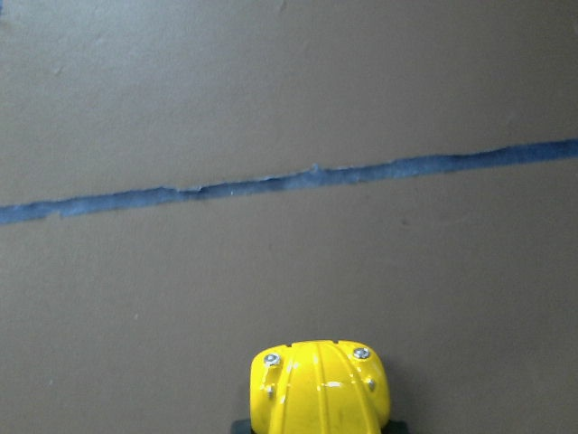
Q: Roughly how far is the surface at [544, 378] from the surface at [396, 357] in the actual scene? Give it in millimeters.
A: Just about 58 mm.
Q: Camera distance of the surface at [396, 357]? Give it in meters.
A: It's 0.170 m away.
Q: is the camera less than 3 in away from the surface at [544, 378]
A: no
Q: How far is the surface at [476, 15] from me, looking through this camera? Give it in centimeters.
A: Looks like 22.6 cm.
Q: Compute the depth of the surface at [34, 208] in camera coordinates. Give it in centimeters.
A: That's 20.0 cm.
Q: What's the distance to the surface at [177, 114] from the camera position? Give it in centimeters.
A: I'd estimate 21.4 cm.
